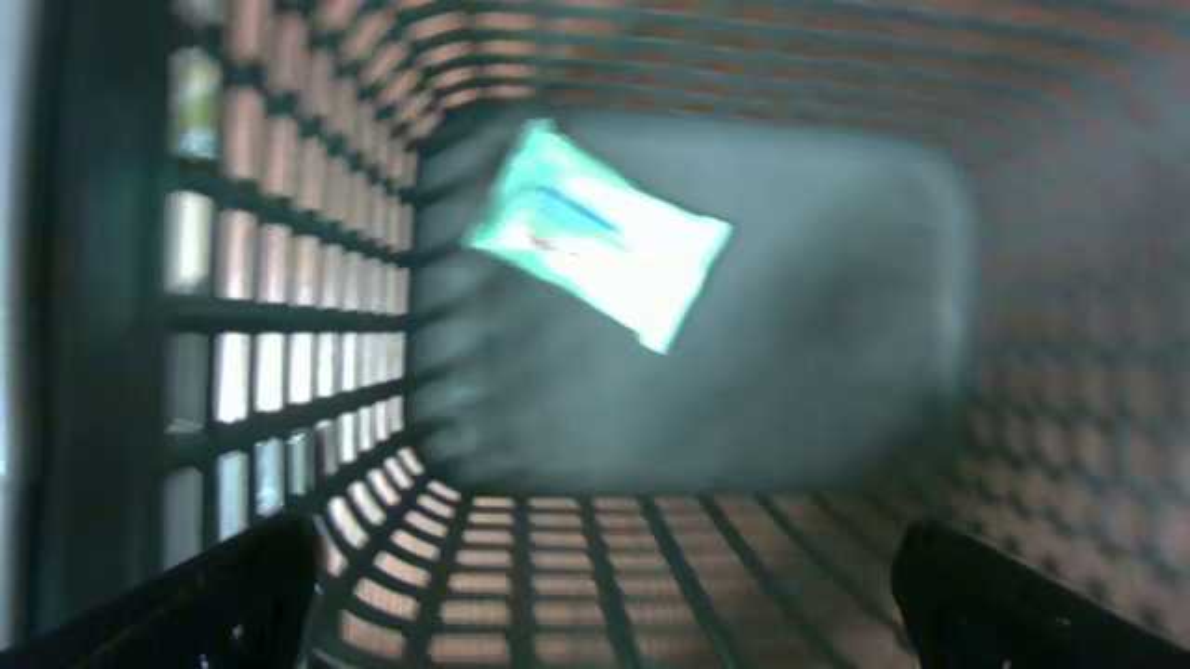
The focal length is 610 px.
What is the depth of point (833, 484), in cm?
38.7
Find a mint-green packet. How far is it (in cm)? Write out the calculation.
Location: (588, 233)
Edges: (499, 178), (700, 291)
Size in the image = √((700 − 499)² + (291 − 178)²) = 231 px
True size ≈ 14.0 cm
Depth = focal length × true size ÷ size in the image = 610 × 14.0 ÷ 231 = 37.0 cm
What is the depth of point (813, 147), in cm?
39.3
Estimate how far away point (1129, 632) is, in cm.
6.0
